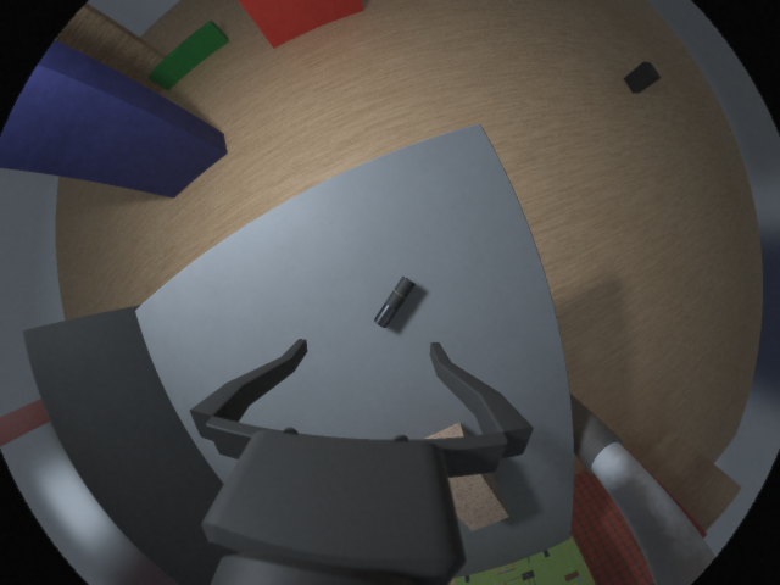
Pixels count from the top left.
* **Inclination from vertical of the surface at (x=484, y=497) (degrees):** 90
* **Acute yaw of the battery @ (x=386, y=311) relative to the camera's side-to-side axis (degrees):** 57
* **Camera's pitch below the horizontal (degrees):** 82
